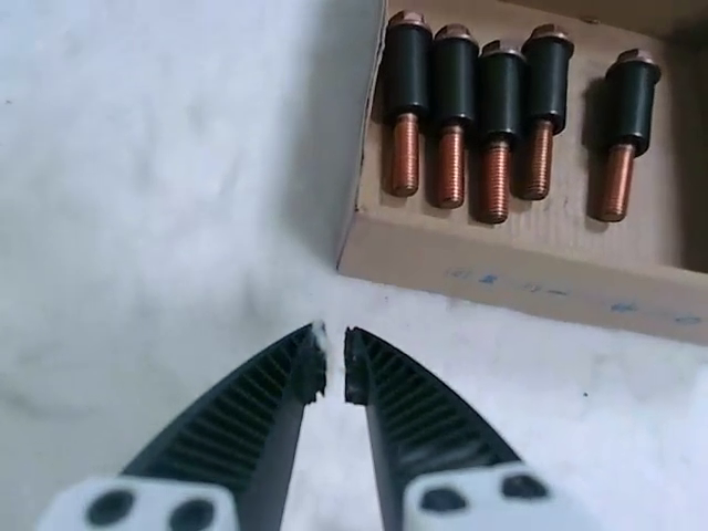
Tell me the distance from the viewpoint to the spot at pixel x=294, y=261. ~17.6 cm
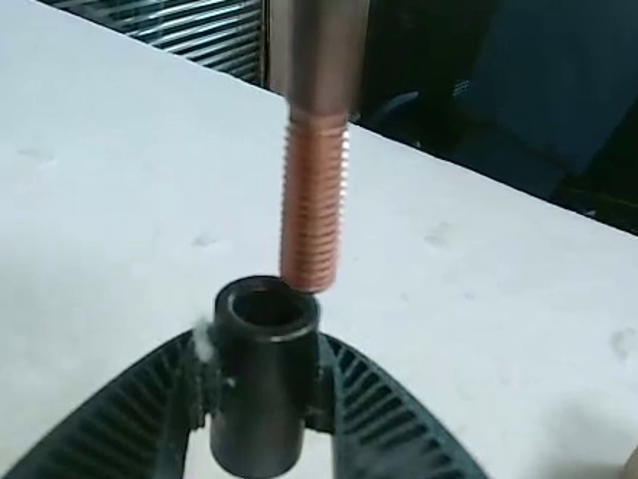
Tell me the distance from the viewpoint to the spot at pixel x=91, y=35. ~58.8 cm
